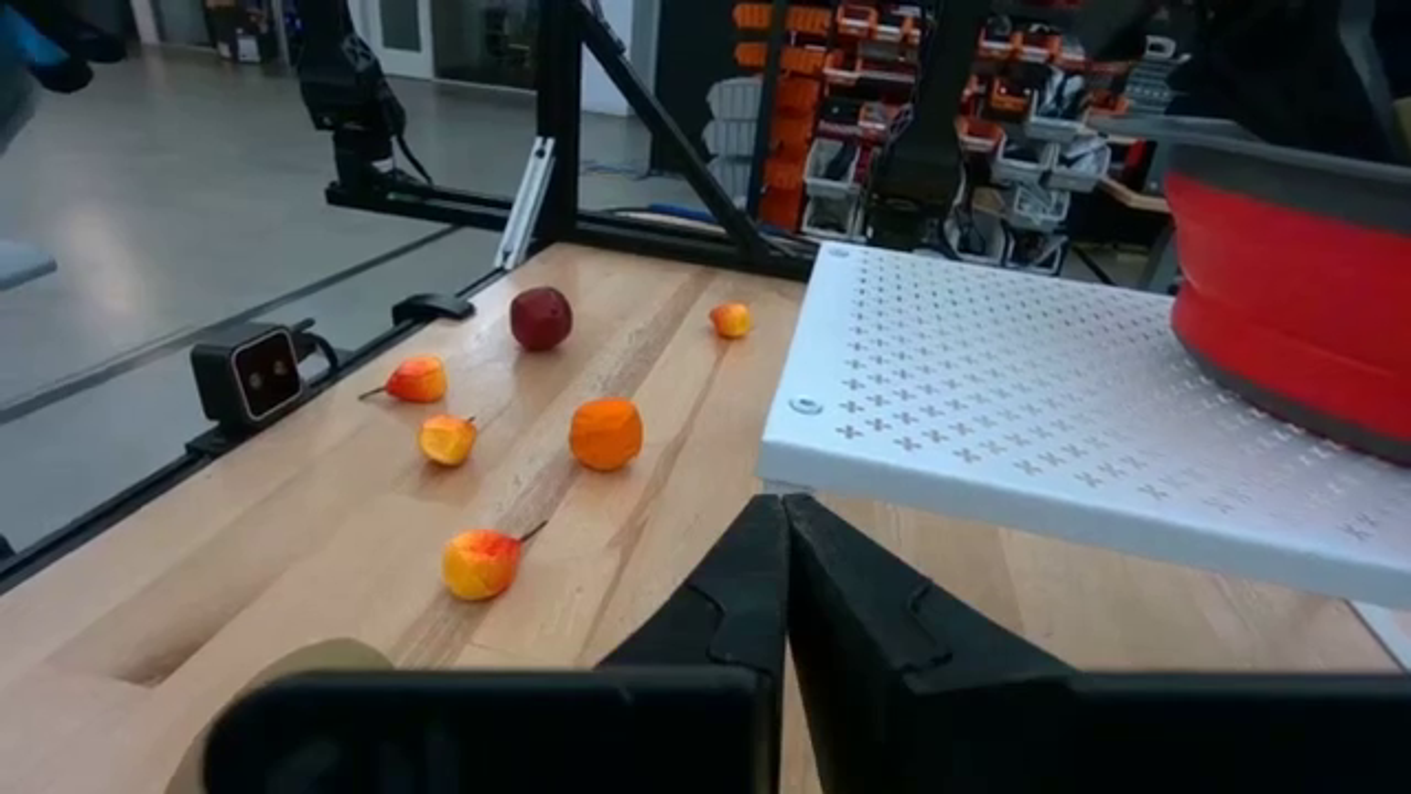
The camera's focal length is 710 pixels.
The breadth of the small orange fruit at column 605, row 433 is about 4.0 cm.
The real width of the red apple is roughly 4.5 cm.
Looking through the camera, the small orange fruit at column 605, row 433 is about 39.3 cm away.
